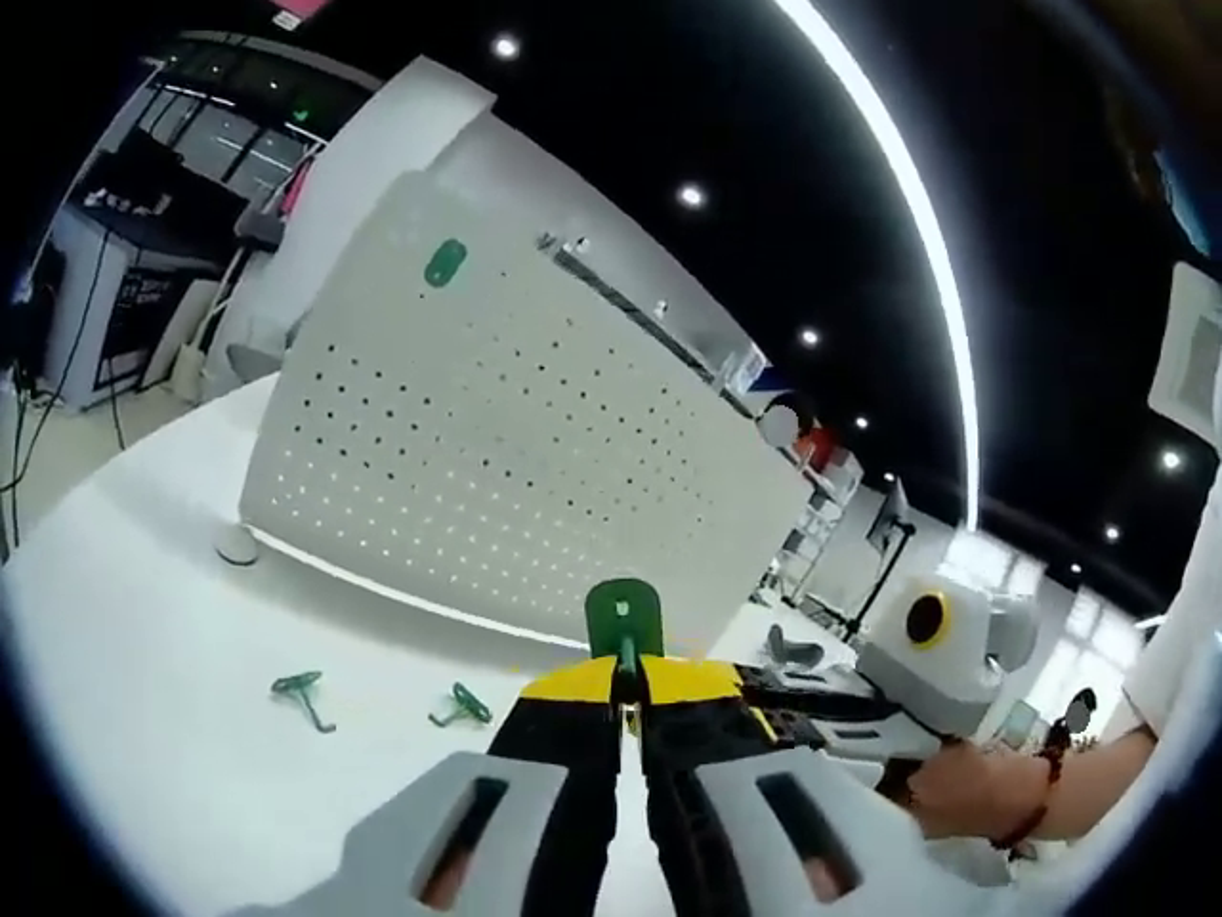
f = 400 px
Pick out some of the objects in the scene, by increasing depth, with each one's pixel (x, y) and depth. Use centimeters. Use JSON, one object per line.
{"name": "white pegboard", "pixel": [455, 419], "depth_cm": 34.0}
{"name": "black monitor", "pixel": [892, 516], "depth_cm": 183.0}

